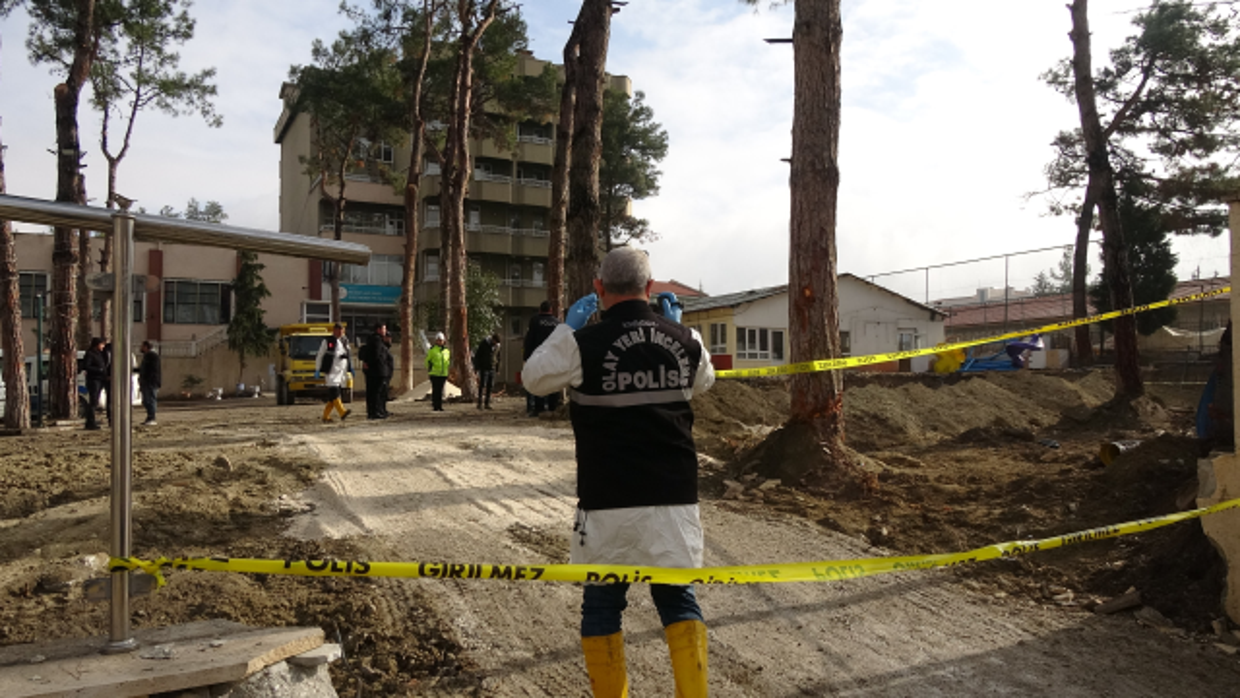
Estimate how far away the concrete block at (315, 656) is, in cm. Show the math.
Edge pixels: (289, 661), (342, 649)
Real size ≈ 20.2 cm
Size in pixels = sqrt((342 - 289)^2 + (661 - 649)^2) = 54 px
Focal length ≈ 840 px
Depth = focal length * real size / size in pixels = 840 * 20.2 / 54 = 314.2 cm
